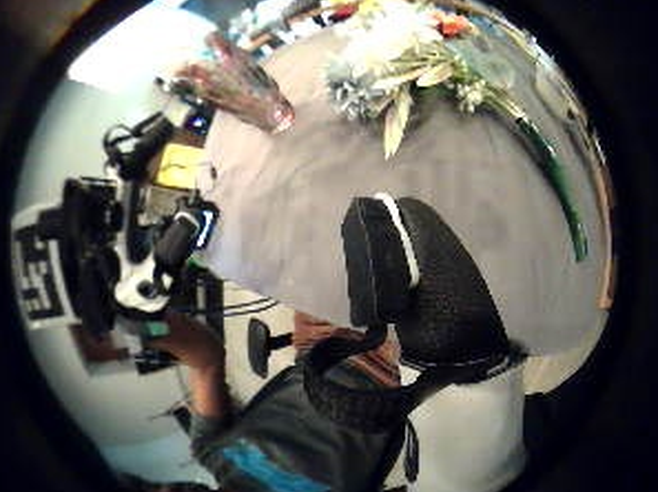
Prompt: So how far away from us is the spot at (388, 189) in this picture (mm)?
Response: Estimated at 215 millimeters.

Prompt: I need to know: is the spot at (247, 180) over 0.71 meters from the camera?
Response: No.

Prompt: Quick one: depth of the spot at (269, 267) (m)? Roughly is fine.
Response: It's about 0.30 meters away.

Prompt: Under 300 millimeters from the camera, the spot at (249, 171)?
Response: No.

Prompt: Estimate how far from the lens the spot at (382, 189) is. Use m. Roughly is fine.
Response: Looks like 0.22 meters.

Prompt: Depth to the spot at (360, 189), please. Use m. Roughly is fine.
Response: The camera is 0.23 meters from the spot at (360, 189).

